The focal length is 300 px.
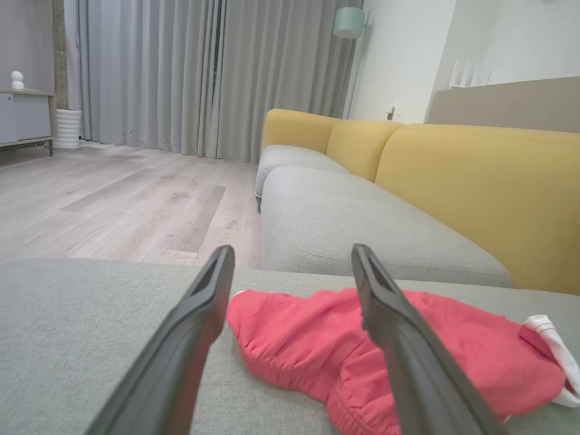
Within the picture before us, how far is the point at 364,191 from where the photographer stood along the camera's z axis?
1151mm

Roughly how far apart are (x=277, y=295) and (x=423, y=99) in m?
1.96

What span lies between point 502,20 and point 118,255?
7.583ft

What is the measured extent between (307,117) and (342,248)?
2349 mm

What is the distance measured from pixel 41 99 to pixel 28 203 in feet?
4.20

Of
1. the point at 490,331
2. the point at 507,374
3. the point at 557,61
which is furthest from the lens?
the point at 557,61

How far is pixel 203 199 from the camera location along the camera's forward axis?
1.93 metres

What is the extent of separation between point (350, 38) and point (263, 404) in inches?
139.33

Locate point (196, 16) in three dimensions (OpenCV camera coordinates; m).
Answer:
(-0.987, -2.123, 3.138)

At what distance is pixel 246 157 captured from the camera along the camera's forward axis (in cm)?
364.7

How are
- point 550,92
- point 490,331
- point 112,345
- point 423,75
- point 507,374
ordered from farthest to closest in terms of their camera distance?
point 423,75 → point 550,92 → point 490,331 → point 112,345 → point 507,374

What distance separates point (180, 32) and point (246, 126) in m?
1.16

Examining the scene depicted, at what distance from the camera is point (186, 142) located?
11.461 feet

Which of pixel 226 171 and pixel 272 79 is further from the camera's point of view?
pixel 272 79

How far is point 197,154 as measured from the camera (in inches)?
140.24

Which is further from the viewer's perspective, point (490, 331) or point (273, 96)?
point (273, 96)

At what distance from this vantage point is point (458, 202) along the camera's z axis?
0.98m

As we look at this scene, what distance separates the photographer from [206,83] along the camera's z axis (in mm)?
3343

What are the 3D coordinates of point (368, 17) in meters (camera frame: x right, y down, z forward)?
(0.809, -2.056, 3.059)

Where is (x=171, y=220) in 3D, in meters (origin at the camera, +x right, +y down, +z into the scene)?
(-0.612, 0.015, 1.522)

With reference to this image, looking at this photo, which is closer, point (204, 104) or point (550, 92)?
point (550, 92)

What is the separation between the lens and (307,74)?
3.44 m

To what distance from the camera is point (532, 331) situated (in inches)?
11.01
